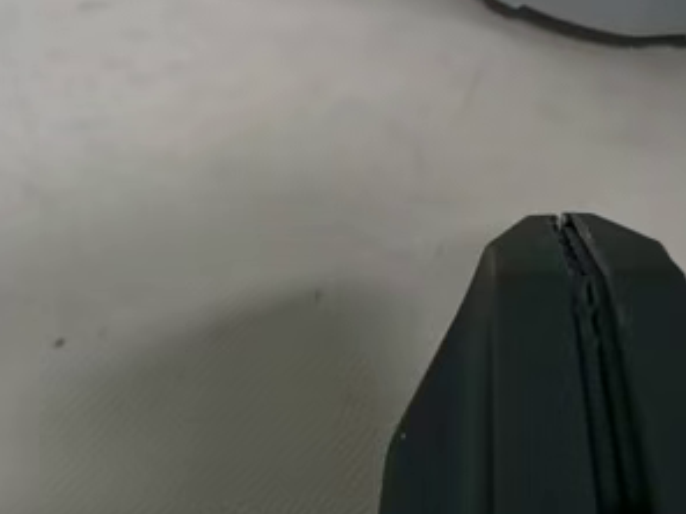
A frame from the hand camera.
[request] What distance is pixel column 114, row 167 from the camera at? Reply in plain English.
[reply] Looking through the camera, pixel column 114, row 167 is about 13.0 cm away.
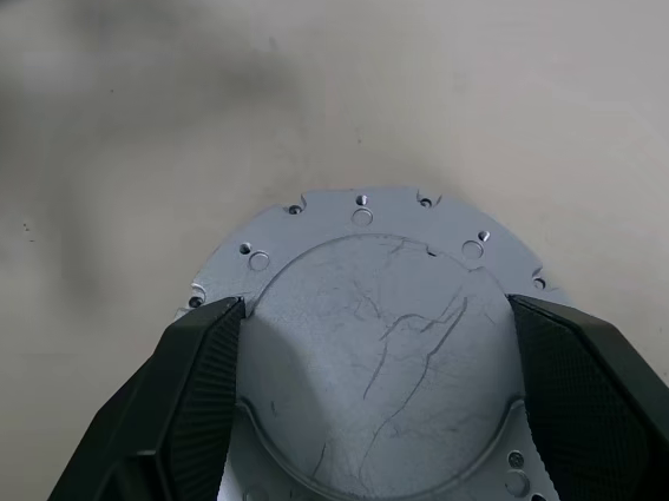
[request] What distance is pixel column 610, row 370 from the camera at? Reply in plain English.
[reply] Looking through the camera, pixel column 610, row 370 is about 6.6 cm away.
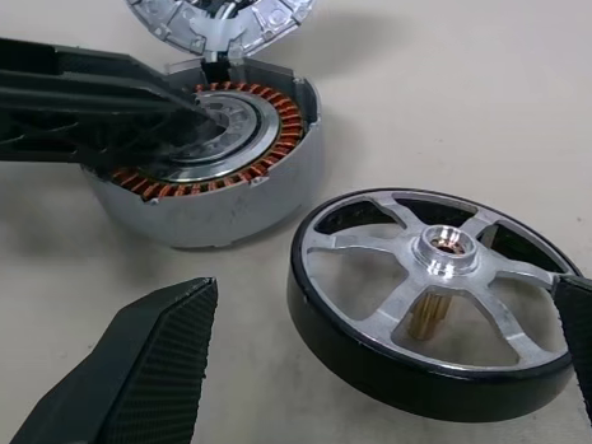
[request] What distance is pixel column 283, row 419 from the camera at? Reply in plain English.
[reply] Looking through the camera, pixel column 283, row 419 is about 13.7 cm away.
